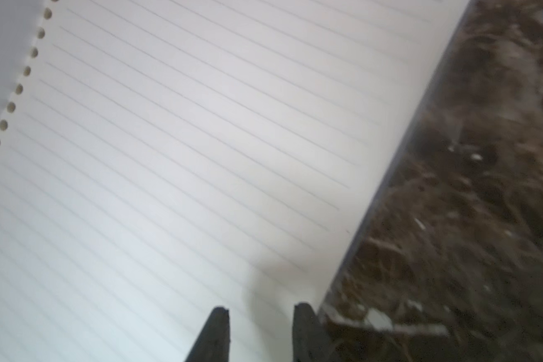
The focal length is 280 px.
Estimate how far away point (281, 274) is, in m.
0.115
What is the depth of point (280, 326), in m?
0.113
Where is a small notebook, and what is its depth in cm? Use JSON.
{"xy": [235, 55], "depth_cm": 12.3}
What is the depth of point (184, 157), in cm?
12.2
